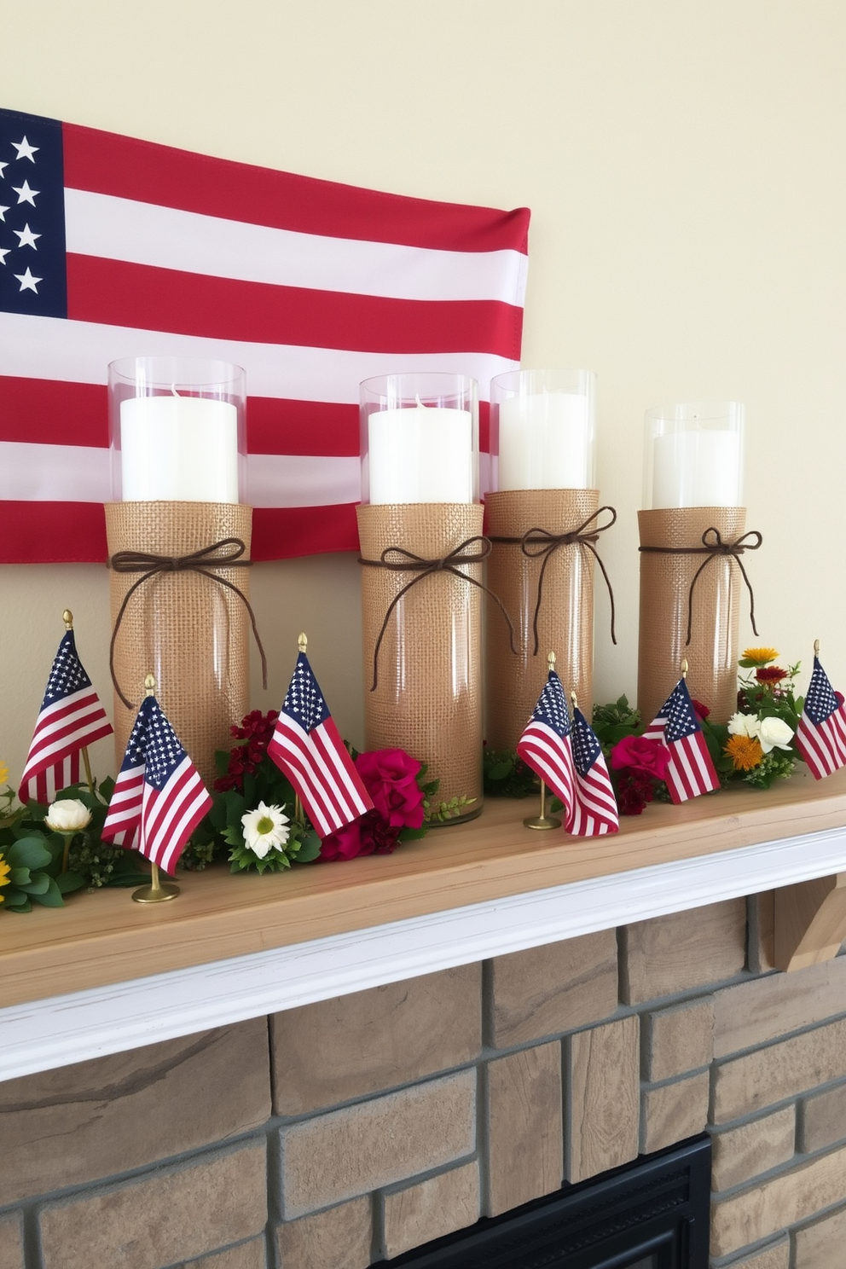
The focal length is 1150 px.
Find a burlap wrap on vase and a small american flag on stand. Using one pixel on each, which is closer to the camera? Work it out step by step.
Burlap wrap on vase: at (426, 645), depth ≈ 100.5 cm
Small american flag on stand: at (316, 754), depth ≈ 90.0 cm
Compare the depths: 90.0 < 100.5
Answer: small american flag on stand
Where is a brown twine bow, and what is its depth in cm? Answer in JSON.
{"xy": [182, 564], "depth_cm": 91.0}
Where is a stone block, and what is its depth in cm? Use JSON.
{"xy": [375, 1040], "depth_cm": 106.6}
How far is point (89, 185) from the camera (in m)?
1.021
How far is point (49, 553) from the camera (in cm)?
102.7
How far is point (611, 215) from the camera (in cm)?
132.3
